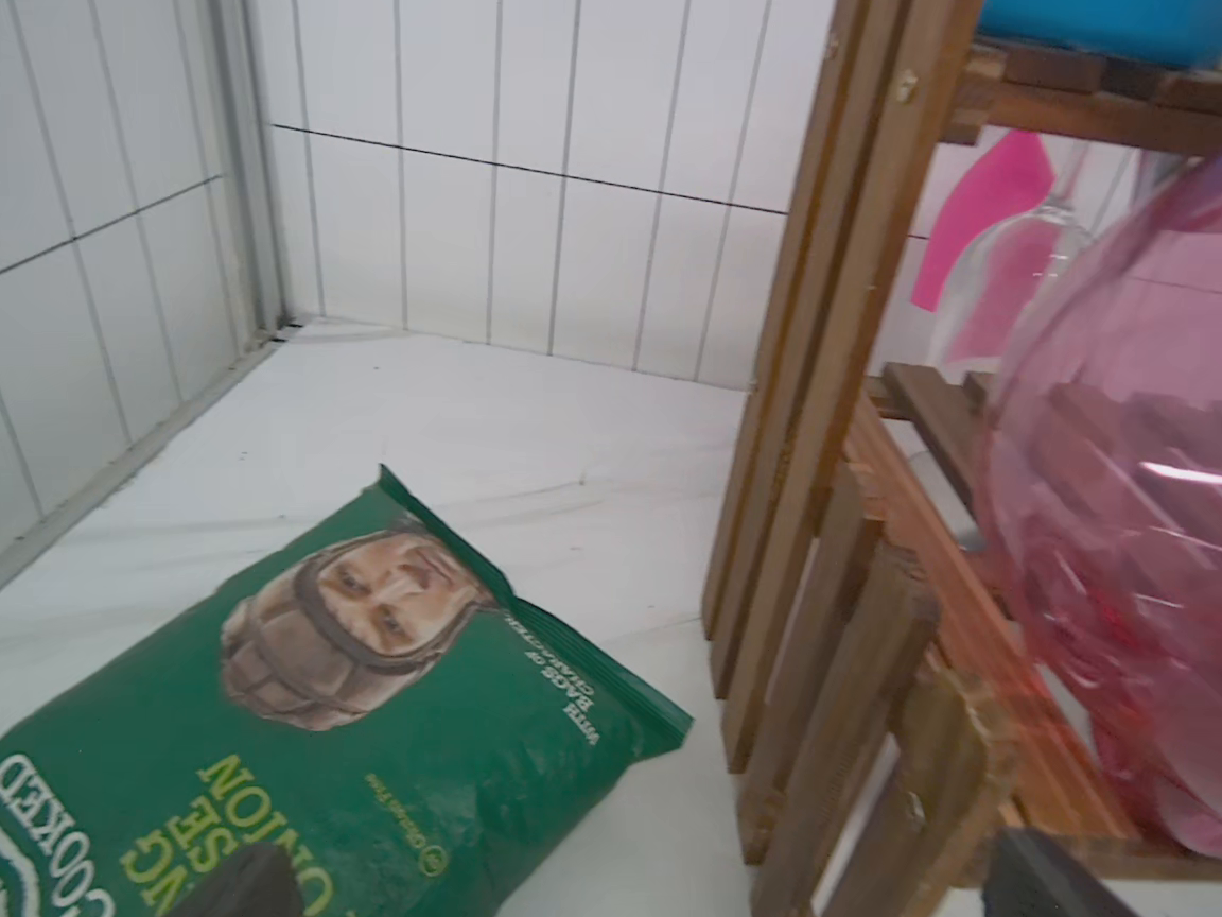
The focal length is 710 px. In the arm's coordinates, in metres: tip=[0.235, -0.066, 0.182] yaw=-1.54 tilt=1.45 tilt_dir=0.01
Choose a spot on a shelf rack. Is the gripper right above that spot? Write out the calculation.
Shelf rack: pixel (817, 439)
Spot straight below the gripper: below the picture
Error right in the picture ≈ 0.069 m
Error up in the picture ≈ 0.130 m
Picture right, in the arm's axes = (cos(yaw), sin(yaw)) = (cos(-1.54), sin(-1.54)) = (0.031, -1.000)
Picture up, in the arm's axes = (-sin(yaw), cos(yaw)) = (1.000, 0.031)
Move = error right × picture right + error up × picture up = 0.069 × (0.031, -1.000) + 0.130 × (1.000, 0.031) = (0.132, -0.065) m
Target = tip + move = (0.235, -0.066) + (0.132, -0.065) = (0.367, -0.131) m
Distance to move = √(0.132² + (-0.065)²) = 0.147 m
Lined up (within 0.02 m)? 0.147 ≥ 0.02, so no
